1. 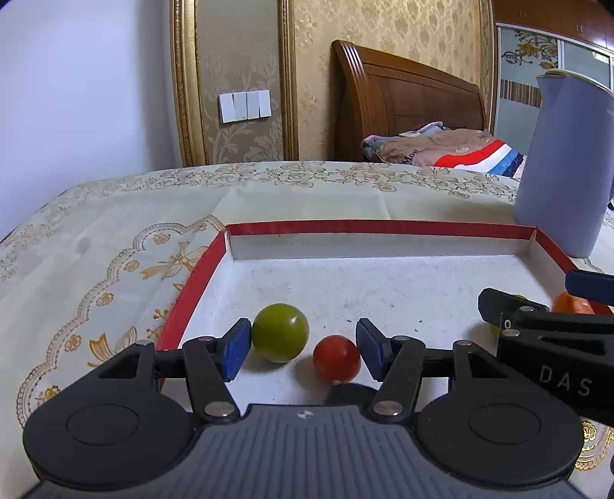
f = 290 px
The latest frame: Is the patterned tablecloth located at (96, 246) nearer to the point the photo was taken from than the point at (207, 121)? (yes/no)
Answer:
Yes.
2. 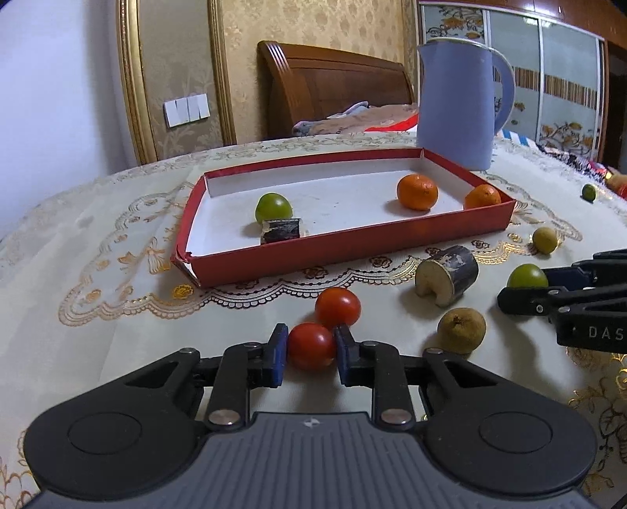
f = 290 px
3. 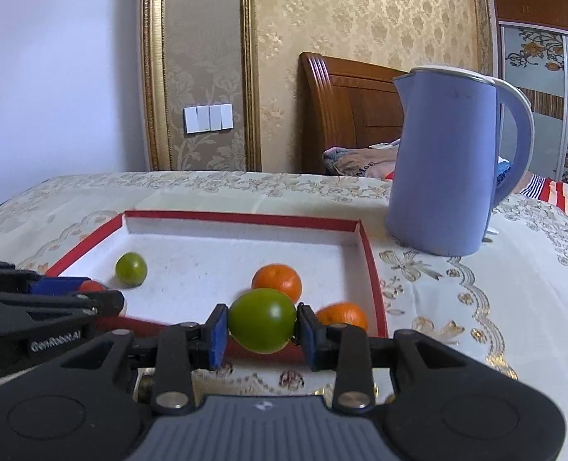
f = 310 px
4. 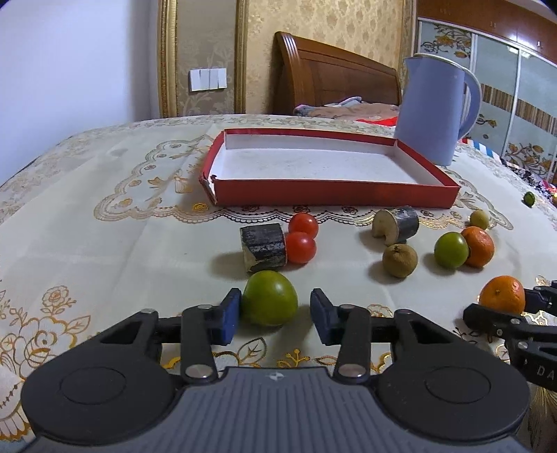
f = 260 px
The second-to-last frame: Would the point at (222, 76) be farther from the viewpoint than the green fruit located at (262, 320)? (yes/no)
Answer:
Yes.
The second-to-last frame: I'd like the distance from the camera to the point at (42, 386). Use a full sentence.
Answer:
The point at (42, 386) has a depth from the camera of 4.6 centimetres.
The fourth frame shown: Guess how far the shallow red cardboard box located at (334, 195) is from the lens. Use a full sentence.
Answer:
The range from the camera to the shallow red cardboard box located at (334, 195) is 27.0 centimetres.
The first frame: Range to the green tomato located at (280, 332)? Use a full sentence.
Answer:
Relative to the camera, the green tomato located at (280, 332) sits at a depth of 14.3 centimetres.
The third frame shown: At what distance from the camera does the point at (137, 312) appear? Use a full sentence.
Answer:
Seen from the camera, the point at (137, 312) lies at a depth of 26.3 centimetres.
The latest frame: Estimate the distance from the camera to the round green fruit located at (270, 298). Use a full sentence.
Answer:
The z-distance from the camera to the round green fruit located at (270, 298) is 14.6 centimetres.
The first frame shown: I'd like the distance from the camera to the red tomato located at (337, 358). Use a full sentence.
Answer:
The red tomato located at (337, 358) sits 14.1 centimetres from the camera.
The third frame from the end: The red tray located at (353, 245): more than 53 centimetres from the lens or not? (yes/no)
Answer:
No.
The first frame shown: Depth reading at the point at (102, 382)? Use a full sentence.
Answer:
The point at (102, 382) appears at a camera distance of 5.9 centimetres.
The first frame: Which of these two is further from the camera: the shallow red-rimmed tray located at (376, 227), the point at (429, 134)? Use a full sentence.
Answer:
Of the shallow red-rimmed tray located at (376, 227) and the point at (429, 134), the camera is farther from the point at (429, 134).
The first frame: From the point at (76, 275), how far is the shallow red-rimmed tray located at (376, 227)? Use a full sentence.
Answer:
The point at (76, 275) and the shallow red-rimmed tray located at (376, 227) sit about 31.1 centimetres from each other.
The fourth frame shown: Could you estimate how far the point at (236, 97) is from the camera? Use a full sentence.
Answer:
The estimated depth of the point at (236, 97) from the camera is 105.8 centimetres.
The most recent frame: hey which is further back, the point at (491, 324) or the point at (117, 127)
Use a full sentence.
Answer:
Given the point at (491, 324) and the point at (117, 127), the farther one from the lens is the point at (117, 127).
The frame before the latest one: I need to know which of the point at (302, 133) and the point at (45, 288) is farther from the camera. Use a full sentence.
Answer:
Measured from the camera, the farther of the point at (302, 133) and the point at (45, 288) is the point at (302, 133).
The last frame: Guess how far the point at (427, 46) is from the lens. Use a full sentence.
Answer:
As far as I can tell, the point at (427, 46) is 244.7 centimetres from the camera.
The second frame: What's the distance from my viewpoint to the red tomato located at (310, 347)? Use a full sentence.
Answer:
The red tomato located at (310, 347) has a depth from the camera of 13.3 centimetres.
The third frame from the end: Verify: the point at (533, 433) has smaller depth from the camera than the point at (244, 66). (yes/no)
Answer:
Yes.
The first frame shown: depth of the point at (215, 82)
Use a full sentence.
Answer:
The camera sees the point at (215, 82) at a depth of 69.8 centimetres.
